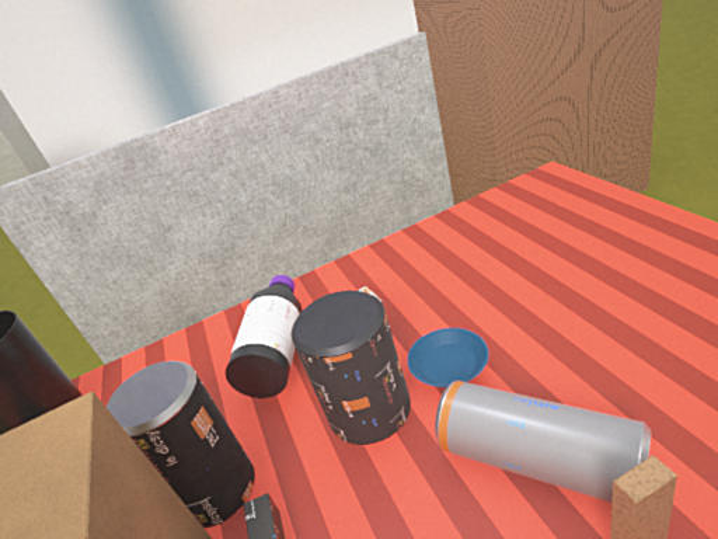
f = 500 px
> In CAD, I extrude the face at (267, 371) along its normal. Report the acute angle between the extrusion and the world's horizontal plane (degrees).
0
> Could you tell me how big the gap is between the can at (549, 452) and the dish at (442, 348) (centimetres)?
2.1
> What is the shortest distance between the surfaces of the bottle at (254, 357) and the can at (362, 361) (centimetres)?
4.4
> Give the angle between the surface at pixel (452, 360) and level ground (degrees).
0
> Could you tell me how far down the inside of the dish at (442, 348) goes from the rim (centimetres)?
1.0
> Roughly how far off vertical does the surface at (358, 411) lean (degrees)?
0
